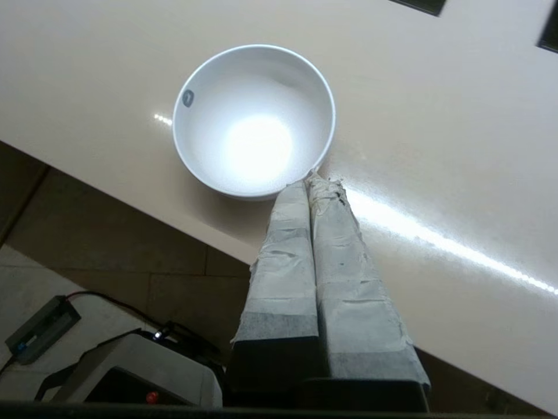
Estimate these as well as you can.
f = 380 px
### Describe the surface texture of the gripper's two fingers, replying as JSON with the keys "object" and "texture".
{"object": "gripper fingers", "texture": "wrinkled, tape-like wrapping"}

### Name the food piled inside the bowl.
None; the bowl is empty.

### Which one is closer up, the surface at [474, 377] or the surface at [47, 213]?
the surface at [474, 377]

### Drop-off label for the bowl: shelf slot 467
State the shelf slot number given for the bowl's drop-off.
Slot 467

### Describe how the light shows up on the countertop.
As a bright, glossy streak of reflection.

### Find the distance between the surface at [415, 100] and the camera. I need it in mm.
approximately 333 millimeters

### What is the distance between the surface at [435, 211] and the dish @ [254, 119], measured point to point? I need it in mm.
approximately 168 millimeters

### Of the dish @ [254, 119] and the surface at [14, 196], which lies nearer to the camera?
the dish @ [254, 119]

